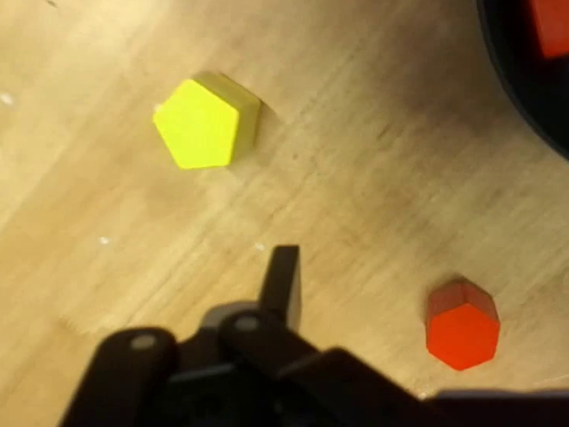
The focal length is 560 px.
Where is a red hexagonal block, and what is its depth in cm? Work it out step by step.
Location: (462, 336)
Edges: (460, 276), (464, 369)
Span in pixels = √((464 - 460)² + (369 - 276)²) = 93 px
Real span ≈ 4.9 cm
Depth = focal length × real span / span in pixels = 560 × 4.9 / 93 = 29.5 cm
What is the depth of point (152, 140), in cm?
30.0
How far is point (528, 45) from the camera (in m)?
0.243
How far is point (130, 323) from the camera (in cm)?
33.7
